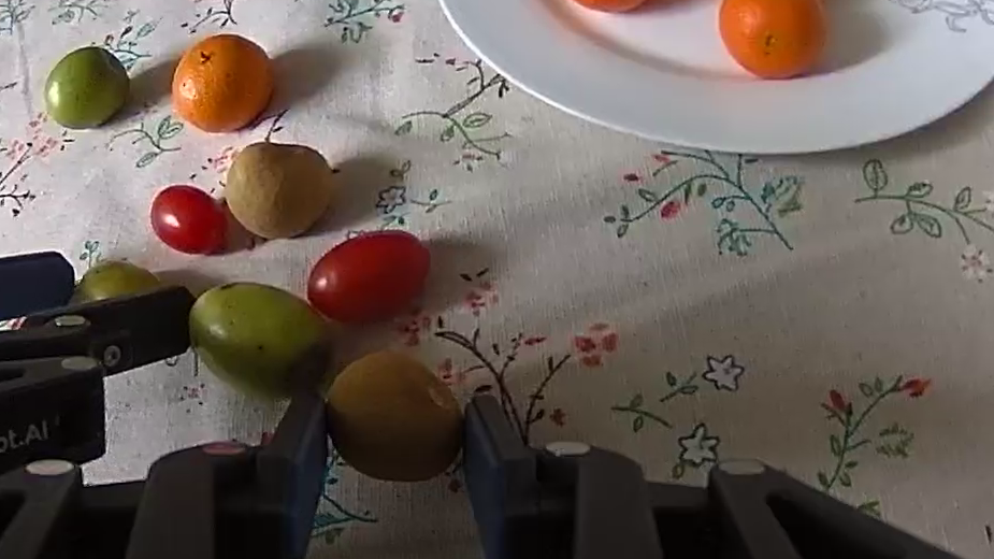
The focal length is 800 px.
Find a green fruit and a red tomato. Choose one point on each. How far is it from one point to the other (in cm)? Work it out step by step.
Green fruit: at (260, 339), depth ≈ 18.2 cm
Red tomato: at (374, 275), depth ≈ 19.3 cm
Difference across the image ≈ 3.0 cm
Depth difference = 19.3 - 18.2 = 1.1 cm
Total distance = √(difference across the image² + depth difference²) = √(3.0² + 1.1²) = 3.2 cm
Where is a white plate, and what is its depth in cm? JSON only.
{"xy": [928, 4], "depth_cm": 19.5}
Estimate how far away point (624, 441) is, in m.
0.163
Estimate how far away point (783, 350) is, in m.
0.162
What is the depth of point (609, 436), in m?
0.164
